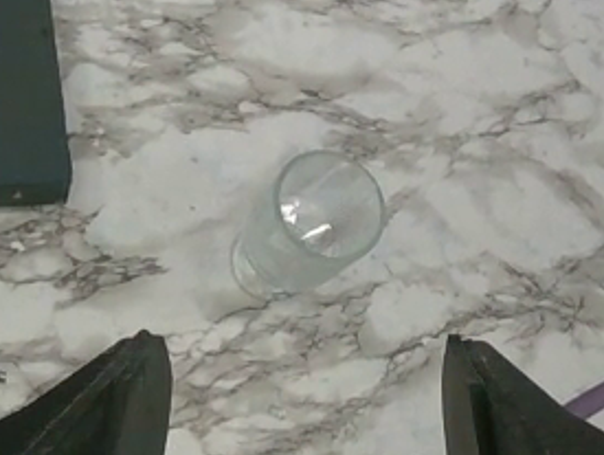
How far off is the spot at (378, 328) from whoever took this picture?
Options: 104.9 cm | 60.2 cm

60.2 cm

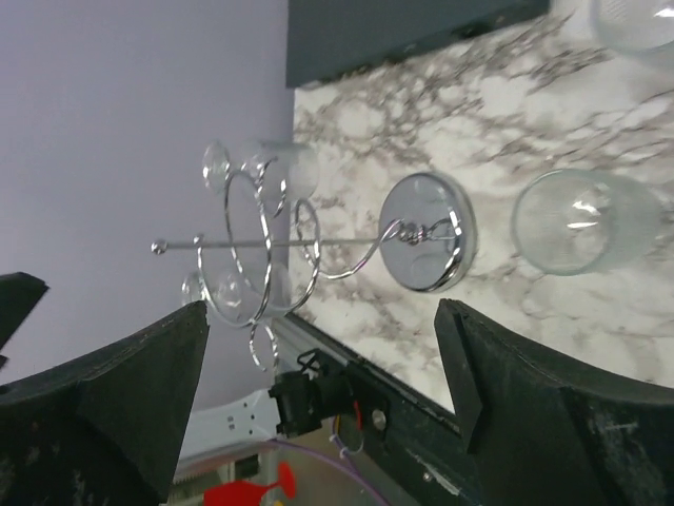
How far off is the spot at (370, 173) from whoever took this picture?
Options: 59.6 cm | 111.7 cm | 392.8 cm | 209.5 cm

59.6 cm

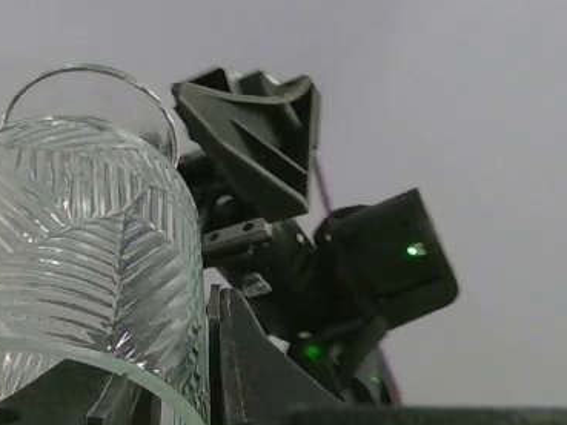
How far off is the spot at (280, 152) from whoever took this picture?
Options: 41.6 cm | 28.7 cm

28.7 cm

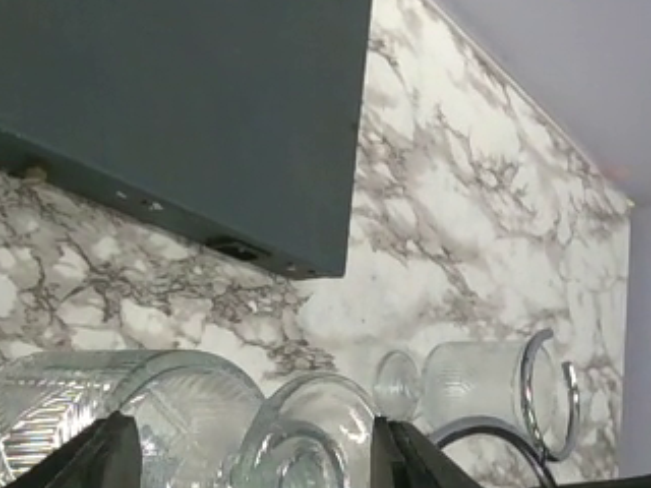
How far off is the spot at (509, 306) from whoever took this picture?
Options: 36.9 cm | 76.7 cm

76.7 cm

